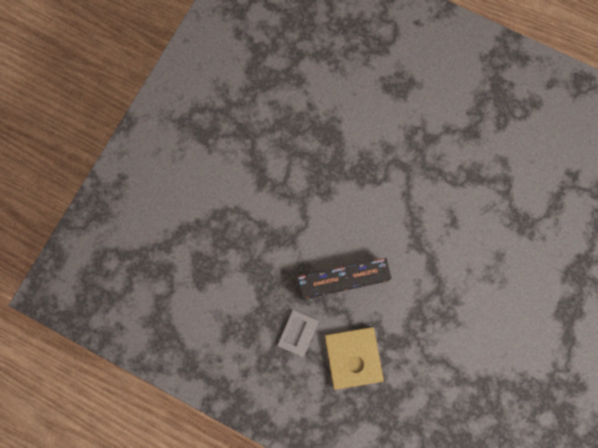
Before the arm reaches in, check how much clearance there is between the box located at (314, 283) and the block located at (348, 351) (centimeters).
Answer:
7.1
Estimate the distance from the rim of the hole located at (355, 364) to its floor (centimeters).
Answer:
1.1
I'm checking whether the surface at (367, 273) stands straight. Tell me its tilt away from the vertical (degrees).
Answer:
90
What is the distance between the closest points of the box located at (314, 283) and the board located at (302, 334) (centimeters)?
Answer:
2.4
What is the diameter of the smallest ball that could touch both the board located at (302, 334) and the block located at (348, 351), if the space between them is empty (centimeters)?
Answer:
2.0
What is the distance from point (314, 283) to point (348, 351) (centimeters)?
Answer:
13.5
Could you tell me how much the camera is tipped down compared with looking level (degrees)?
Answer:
79
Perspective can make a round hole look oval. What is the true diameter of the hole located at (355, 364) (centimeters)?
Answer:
2.9
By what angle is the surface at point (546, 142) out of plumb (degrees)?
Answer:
90
